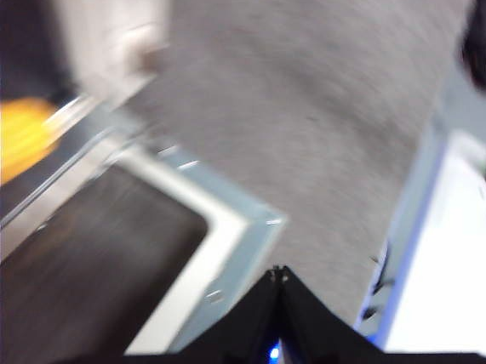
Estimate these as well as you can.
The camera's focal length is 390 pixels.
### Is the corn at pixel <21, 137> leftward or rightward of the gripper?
left

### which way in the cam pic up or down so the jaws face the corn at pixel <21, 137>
up

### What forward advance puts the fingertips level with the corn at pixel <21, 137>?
roughly 0.090 meters

